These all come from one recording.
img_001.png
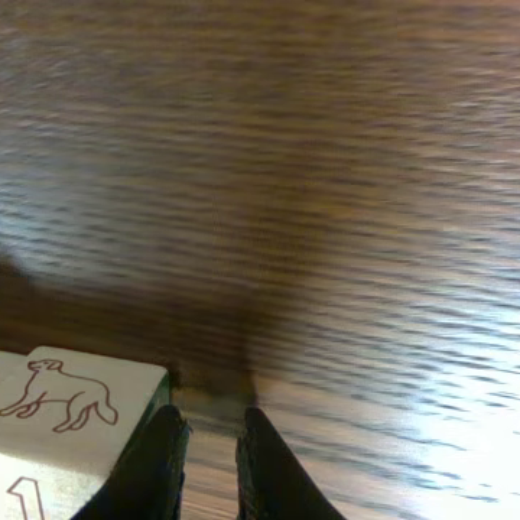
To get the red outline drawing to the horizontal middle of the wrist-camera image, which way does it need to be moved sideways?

Right.

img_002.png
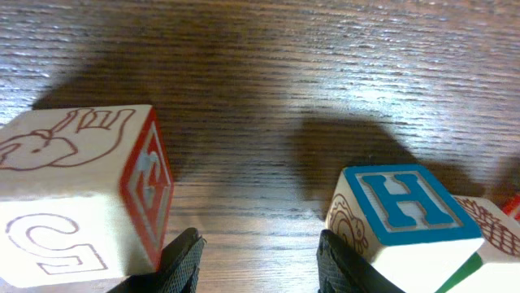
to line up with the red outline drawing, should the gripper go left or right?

Right.

